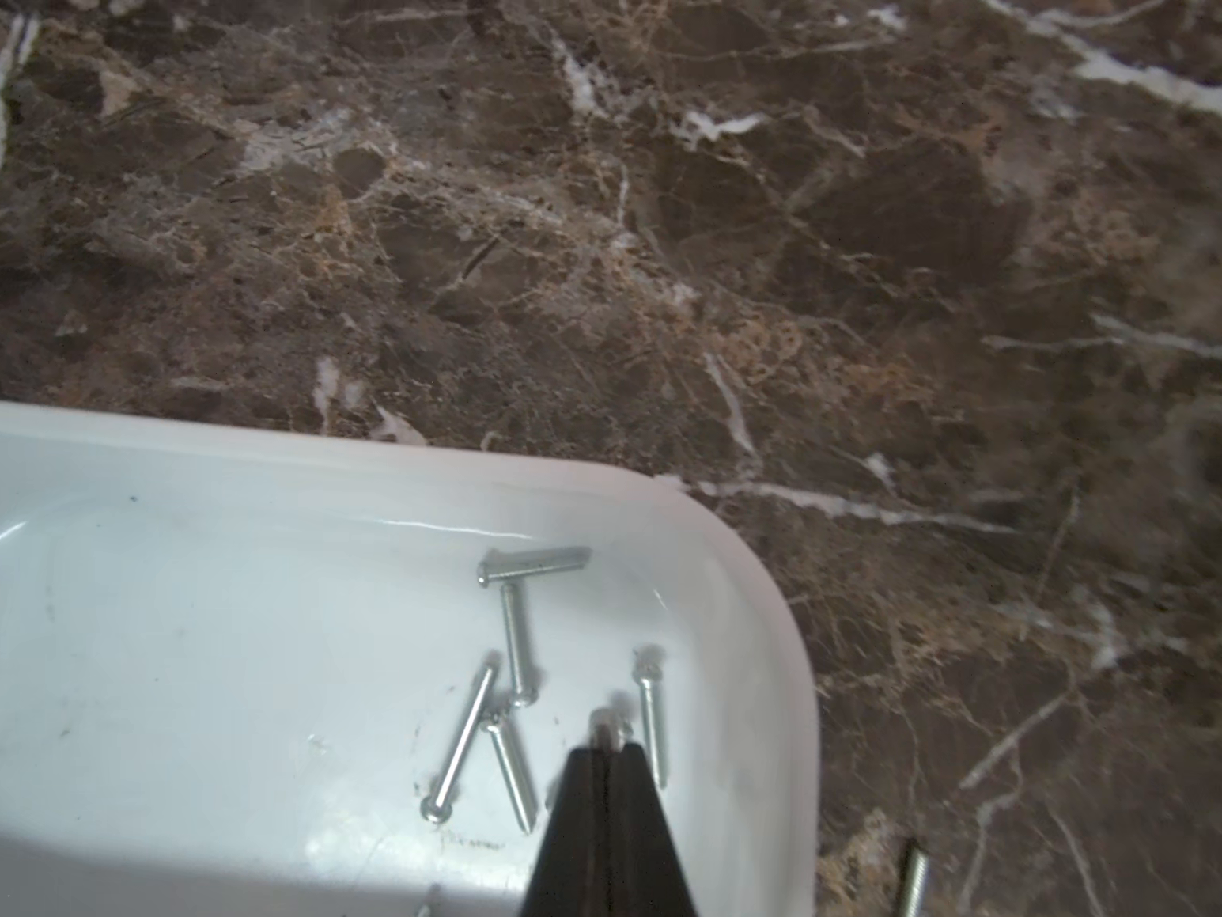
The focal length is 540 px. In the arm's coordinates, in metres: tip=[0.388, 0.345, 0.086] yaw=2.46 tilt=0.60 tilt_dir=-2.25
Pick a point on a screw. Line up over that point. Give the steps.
Screw: pixel (436, 805)
Spot straight below the gripper: (598, 684)
Gap right in the image ≈ -0.048 m
Gap up in the image ≈ -0.033 m
Image right, in the arm's axes = (cos(yaw), sin(yaw)) = (cos(2.46), sin(2.46)) = (-0.777, 0.630)
Image up, in the arm's axes = (-sin(yaw), cos(yaw)) = (-0.630, -0.777)
Move = gap right × image right + gap up × image up = -0.048 × (-0.777, 0.630) + (-0.033) × (-0.630, -0.777) = (0.058, -0.005) m
New position = tip + move = (0.388, 0.345) + (0.058, -0.005) = (0.446, 0.340) m
Length of the move = √(0.058² + (-0.005)²) = 0.058 m
Lined up to begin with (within 0.02 m)? 0.058 ≥ 0.02, so no
